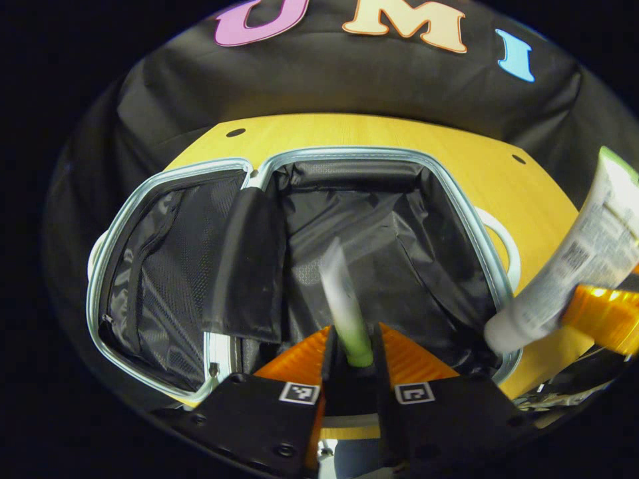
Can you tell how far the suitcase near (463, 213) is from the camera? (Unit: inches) 7.3 inches.
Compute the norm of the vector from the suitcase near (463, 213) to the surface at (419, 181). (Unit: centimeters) 9.2 centimeters.
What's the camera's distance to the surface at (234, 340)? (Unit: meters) 0.127 meters.
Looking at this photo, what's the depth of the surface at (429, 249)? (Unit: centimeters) 21.9 centimeters.
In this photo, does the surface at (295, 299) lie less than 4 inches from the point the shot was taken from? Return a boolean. False
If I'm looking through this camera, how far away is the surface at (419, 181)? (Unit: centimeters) 25.4 centimeters.
